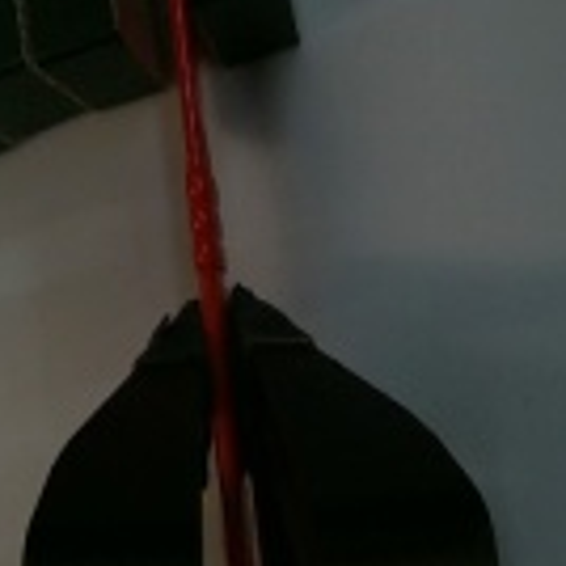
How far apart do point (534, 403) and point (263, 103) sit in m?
0.08

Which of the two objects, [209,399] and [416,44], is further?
[416,44]

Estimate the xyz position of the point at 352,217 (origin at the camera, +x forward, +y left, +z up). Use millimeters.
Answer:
(167, -17, 12)

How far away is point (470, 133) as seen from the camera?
0.16 m

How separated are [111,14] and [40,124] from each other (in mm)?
42

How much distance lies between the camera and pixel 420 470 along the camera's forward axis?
0.08m

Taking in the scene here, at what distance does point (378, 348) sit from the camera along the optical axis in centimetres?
16.6

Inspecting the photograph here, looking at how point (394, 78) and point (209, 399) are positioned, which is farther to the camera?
point (394, 78)

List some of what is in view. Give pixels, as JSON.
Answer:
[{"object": "blade", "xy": [200, 192]}]

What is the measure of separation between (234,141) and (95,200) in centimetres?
4.0

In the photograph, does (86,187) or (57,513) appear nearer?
(57,513)

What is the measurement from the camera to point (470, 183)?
0.537 feet

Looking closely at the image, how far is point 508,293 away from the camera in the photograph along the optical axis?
6.41 inches

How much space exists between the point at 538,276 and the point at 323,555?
107 millimetres

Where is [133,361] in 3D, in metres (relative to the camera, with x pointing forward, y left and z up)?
(0.173, 0.040, -0.016)

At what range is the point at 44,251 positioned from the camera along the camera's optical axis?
176 millimetres

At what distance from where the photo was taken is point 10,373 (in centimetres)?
17.7

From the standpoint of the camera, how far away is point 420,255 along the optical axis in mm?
165
